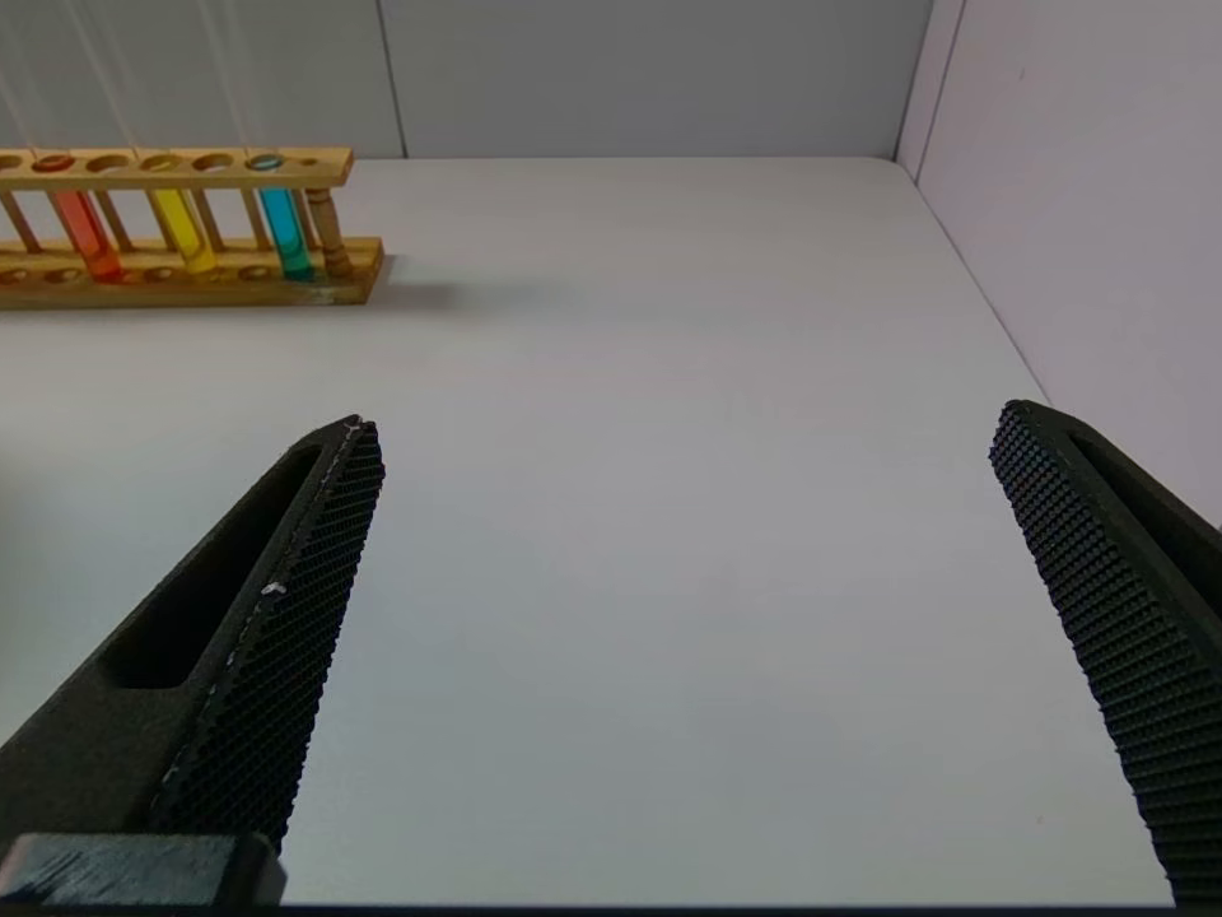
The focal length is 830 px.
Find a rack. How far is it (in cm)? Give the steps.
Pixel: (84, 285)
Edges: (94, 148), (94, 309)
Span in the image = 309 - 148 = 161 px
True span ≈ 9.4 cm
Depth = focal length × true span / span in the image = 830 × 9.4 / 161 = 48.5 cm
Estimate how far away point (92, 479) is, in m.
0.372
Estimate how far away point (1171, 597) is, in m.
0.087
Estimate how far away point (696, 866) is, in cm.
24.7
